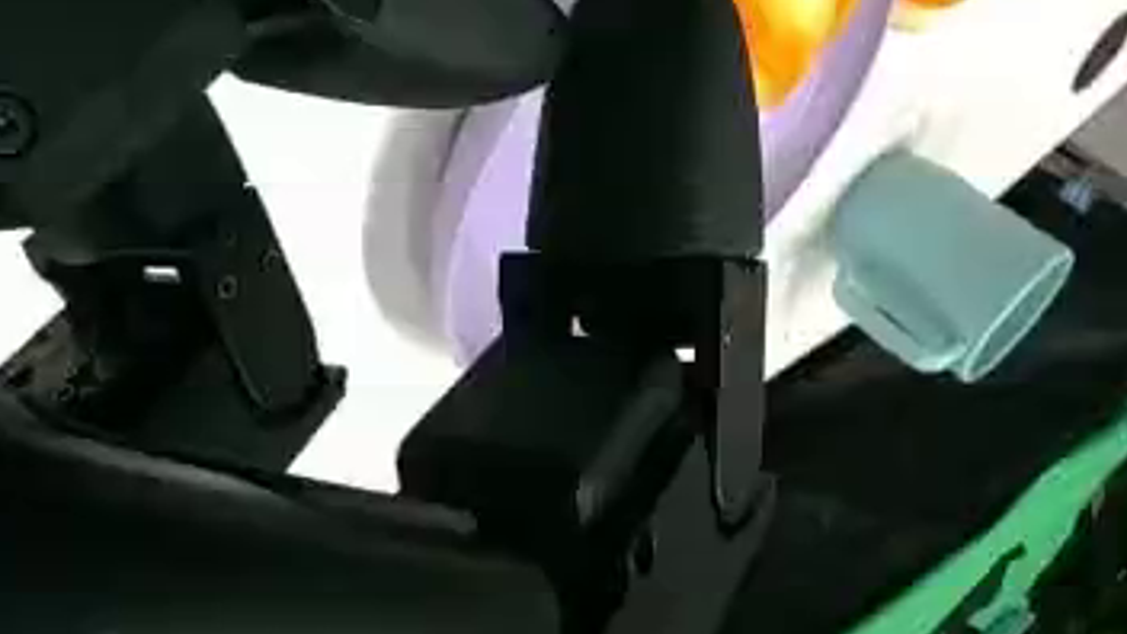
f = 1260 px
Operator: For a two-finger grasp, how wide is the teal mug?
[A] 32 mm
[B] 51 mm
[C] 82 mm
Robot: C
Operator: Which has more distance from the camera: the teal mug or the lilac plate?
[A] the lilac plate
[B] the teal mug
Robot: B
